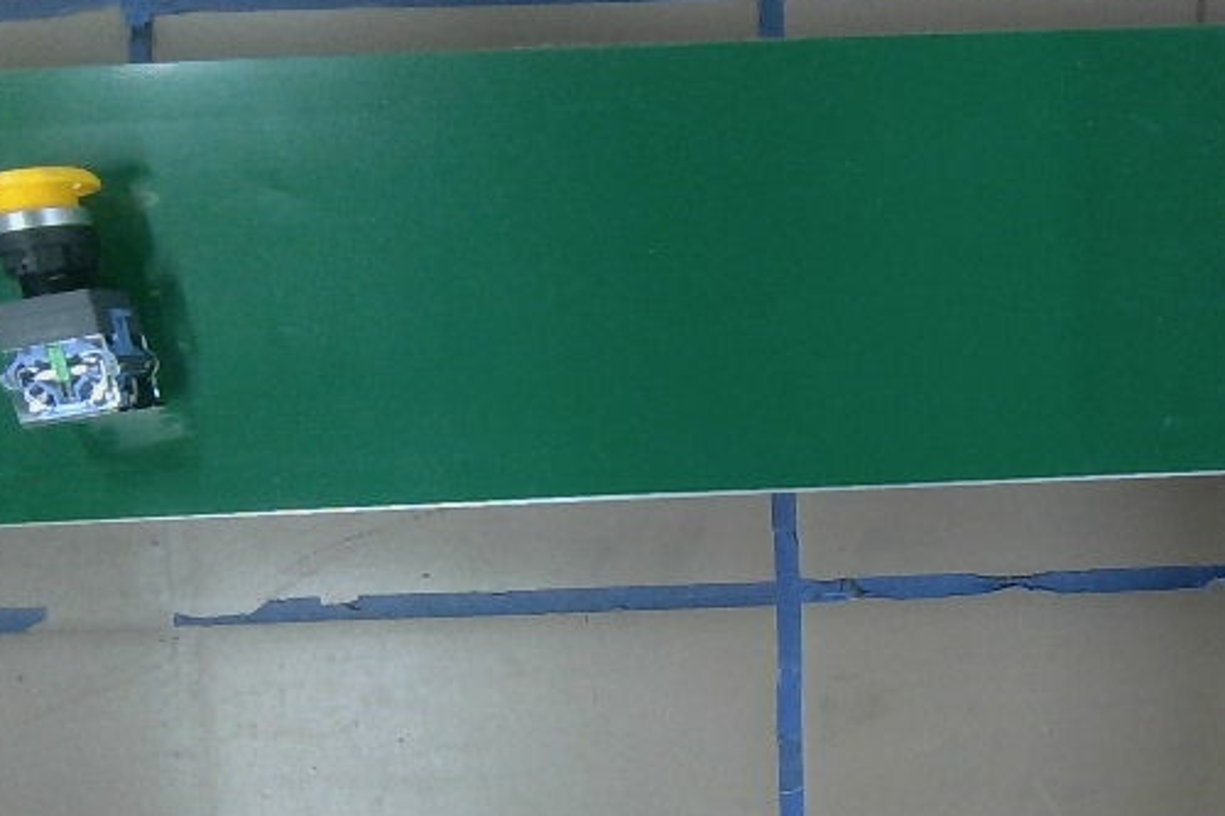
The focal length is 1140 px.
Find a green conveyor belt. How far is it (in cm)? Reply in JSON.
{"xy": [1157, 251], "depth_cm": 38.8}
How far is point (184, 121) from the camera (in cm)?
38.0
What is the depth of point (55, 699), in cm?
46.8
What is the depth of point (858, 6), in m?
0.442
